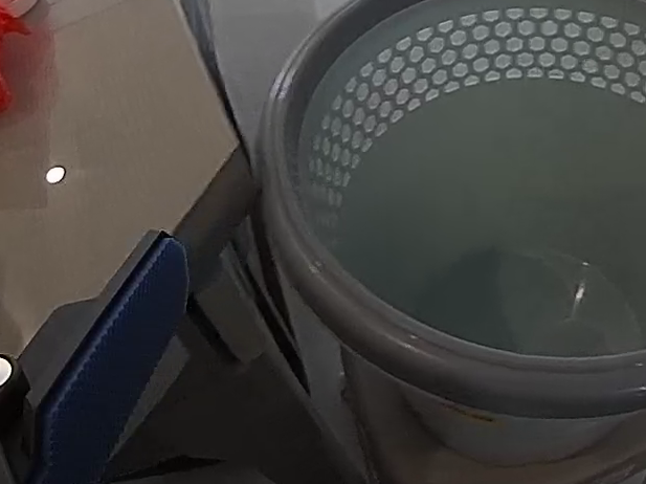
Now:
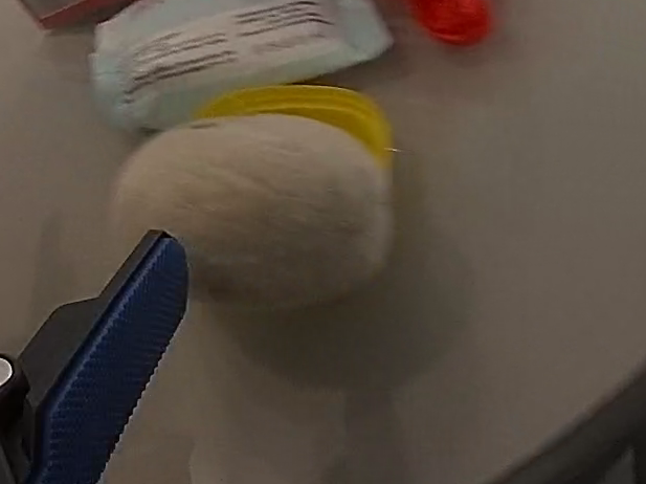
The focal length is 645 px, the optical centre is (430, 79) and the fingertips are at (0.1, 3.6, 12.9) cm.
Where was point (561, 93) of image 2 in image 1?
[63, 129]
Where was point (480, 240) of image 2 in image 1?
[4, 246]
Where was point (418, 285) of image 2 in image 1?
out of view
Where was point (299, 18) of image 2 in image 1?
out of view
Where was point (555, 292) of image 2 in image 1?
[50, 271]
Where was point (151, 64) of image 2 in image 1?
out of view
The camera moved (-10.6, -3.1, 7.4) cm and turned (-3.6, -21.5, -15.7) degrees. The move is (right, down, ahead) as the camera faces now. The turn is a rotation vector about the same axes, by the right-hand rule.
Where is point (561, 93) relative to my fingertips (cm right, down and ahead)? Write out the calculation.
Match in image 1: (63, 129)
Lens distortion: too large to triangulate
Depth ≈ 22.0 cm
Right of the camera = (x - centre x) * depth / focal length = (561 - 430) * 22.0 / 645 = 4.5 cm
Down from the camera = (y - centre y) * depth / focal length = (93 - 79) * 22.0 / 645 = 0.5 cm
Offset = (right, down, depth) - fingertips = (4.5, 0.5, 22.0) - (0.1, 3.6, 12.9) = (4.4, -3.1, 9.1) cm
If I closed now, would that point be between the fingertips? no
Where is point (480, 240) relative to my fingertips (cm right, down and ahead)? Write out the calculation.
Match in image 1: (4, 246)
Lens distortion: too large to triangulate
Depth ≈ 18.3 cm
Right of the camera = (x - centre x) * depth / focal length = (480 - 430) * 18.3 / 645 = 1.4 cm
Down from the camera = (y - centre y) * depth / focal length = (240 - 79) * 18.3 / 645 = 4.6 cm
Offset = (right, down, depth) - fingertips = (1.4, 4.6, 18.3) - (0.1, 3.6, 12.9) = (1.3, 1.0, 5.4) cm
If I closed now, would that point be between the fingertips? no
